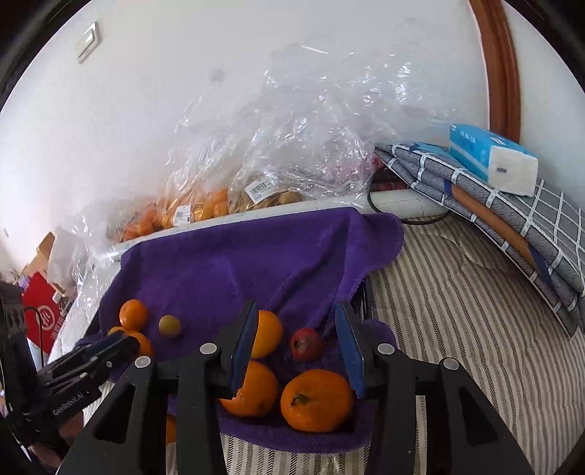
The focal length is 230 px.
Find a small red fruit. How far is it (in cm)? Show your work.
Position in the image: (306, 344)
Opposite edges: (289, 346), (324, 342)
Size in the image = √((324 - 289)² + (346 - 342)²) = 35 px
Physical size ≈ 2.3 cm
Depth = focal length · physical size / size in the image = 230 · 2.3 / 35 = 15.1 cm
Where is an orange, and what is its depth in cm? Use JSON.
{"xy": [266, 337], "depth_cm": 14.5}
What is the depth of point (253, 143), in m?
0.318
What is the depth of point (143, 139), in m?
0.347
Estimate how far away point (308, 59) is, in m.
0.197
